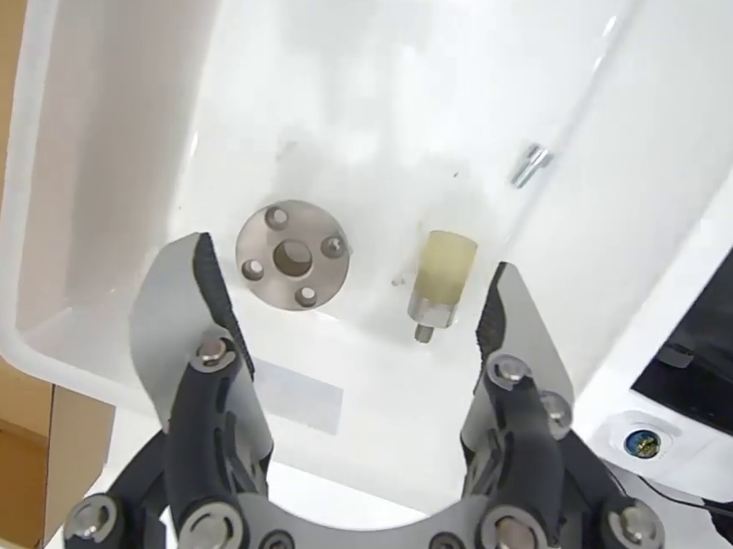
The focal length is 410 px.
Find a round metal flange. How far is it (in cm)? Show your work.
Position in the image: (291, 249)
Endpoints: (273, 204), (313, 308)
Size in pixels = √((313 − 273)² + (308 − 204)²) = 111 px
Physical size ≈ 5.3 cm
Distance from the camera = focal length × physical size ÷ size in pixels = 410 × 5.3 ÷ 111 = 19.6 cm
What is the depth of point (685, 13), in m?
0.173
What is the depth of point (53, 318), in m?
0.150
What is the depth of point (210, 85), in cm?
19.6
